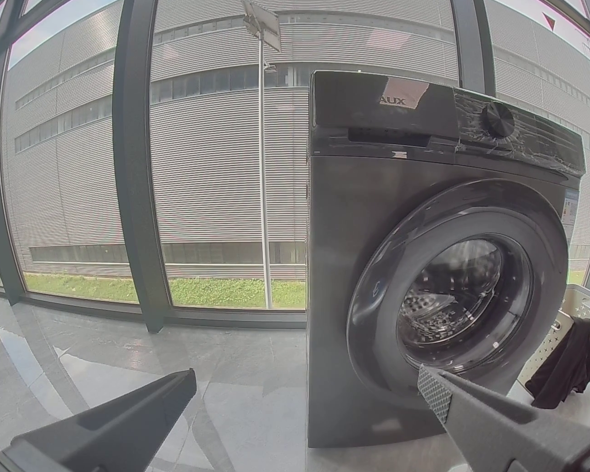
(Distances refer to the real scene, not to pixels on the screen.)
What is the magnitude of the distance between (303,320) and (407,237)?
33.94 inches

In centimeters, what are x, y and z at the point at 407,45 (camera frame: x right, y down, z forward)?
(47.5, -83.2, 80.4)

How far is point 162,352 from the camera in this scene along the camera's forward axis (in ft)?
2.868

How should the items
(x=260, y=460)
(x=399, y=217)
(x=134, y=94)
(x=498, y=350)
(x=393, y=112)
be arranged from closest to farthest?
1. (x=393, y=112)
2. (x=399, y=217)
3. (x=498, y=350)
4. (x=260, y=460)
5. (x=134, y=94)

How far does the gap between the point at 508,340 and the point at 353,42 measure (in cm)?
113.8

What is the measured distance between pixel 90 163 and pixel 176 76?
622 millimetres

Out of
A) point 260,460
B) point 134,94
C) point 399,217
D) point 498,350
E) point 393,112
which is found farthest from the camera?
point 134,94

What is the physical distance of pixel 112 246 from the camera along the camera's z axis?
3.524 feet

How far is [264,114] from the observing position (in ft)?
2.987

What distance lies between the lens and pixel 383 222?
0.332 meters

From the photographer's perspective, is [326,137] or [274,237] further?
[274,237]

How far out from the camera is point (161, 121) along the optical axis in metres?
0.921

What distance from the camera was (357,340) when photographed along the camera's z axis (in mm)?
349

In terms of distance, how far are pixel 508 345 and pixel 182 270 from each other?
1.246 m

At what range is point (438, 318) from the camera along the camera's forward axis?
1.511 ft

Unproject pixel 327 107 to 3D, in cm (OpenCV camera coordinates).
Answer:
(4.2, -17.1, 29.3)

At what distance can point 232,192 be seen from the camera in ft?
3.269

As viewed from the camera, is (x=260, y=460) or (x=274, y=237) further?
(x=274, y=237)

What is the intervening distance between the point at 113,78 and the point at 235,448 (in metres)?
1.381

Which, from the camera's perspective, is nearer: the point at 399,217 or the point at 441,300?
the point at 399,217

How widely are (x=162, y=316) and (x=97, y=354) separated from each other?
36.3 centimetres

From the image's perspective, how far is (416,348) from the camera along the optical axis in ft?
1.486

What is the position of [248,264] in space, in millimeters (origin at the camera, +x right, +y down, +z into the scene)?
(-215, 133, 1077)
